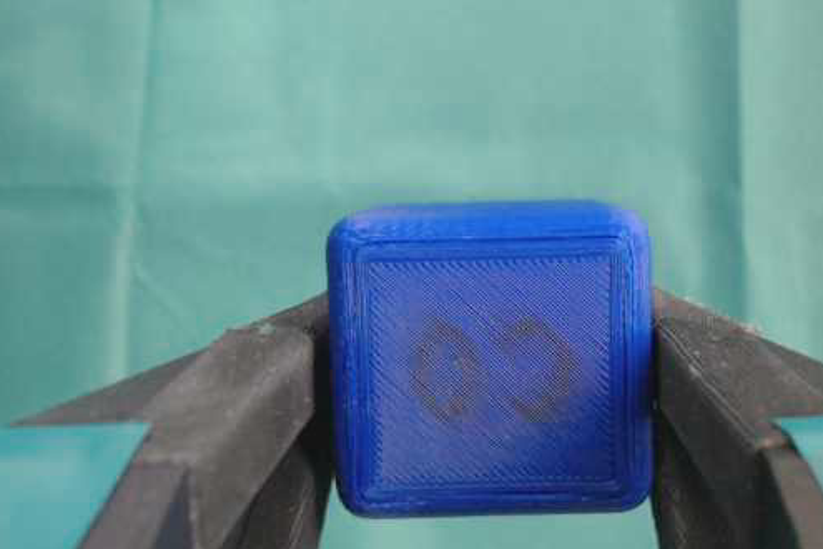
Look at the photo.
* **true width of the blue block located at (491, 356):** 0.043 meters
